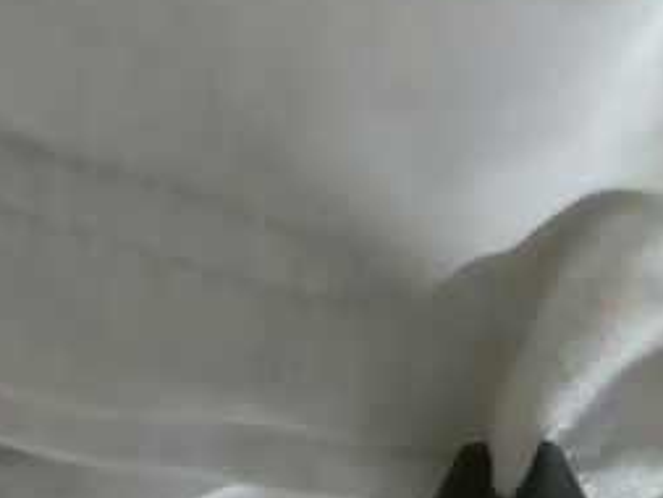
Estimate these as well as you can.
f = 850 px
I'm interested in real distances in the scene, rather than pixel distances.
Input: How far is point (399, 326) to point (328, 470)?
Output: 0.7 inches
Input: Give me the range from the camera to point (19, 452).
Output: 3.9 inches
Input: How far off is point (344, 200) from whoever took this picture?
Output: 3.9 inches
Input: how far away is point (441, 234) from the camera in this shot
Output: 4.0 inches
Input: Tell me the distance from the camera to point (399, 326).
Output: 4.0 inches
